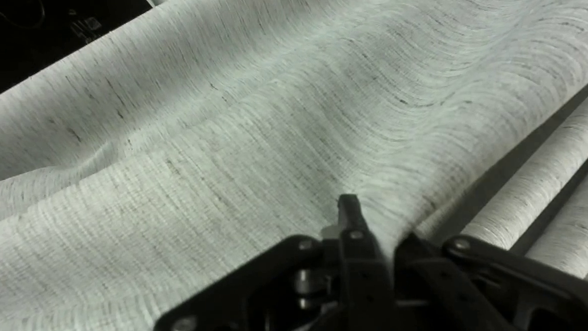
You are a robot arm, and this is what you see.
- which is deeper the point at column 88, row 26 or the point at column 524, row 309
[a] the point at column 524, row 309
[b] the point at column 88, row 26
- b
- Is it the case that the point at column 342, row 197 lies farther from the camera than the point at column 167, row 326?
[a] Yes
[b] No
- a
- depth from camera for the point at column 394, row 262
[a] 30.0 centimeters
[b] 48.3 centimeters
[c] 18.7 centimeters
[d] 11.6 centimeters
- d
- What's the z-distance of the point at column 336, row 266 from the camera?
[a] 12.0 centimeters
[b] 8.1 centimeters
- a
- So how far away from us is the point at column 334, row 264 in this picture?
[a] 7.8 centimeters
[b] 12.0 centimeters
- b
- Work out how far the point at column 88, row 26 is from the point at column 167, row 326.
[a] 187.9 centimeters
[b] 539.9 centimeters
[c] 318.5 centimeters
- a
